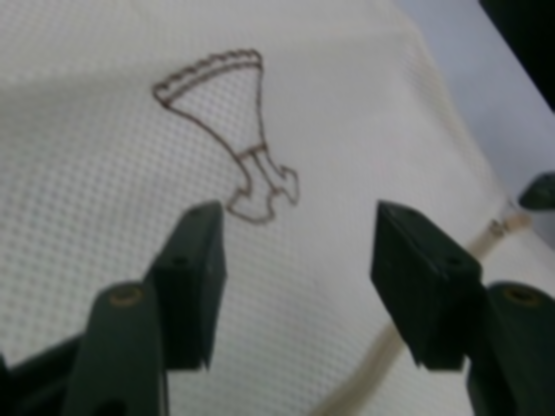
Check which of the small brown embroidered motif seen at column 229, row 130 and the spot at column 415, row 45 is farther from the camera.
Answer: The spot at column 415, row 45.
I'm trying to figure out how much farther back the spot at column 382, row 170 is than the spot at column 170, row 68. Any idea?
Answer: 6.3 centimetres.
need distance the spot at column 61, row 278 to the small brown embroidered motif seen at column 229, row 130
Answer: 9.8 centimetres.
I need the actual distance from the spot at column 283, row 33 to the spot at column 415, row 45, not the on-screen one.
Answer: 11.9 centimetres.
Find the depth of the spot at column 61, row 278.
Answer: 12.5 centimetres.
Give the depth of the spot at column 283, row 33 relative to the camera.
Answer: 22.6 centimetres.
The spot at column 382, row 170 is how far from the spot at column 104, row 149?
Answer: 16.1 centimetres.
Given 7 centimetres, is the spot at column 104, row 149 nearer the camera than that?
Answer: No.
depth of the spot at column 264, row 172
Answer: 18.6 centimetres.
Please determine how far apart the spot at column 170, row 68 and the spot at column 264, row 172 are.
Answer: 6.6 centimetres.
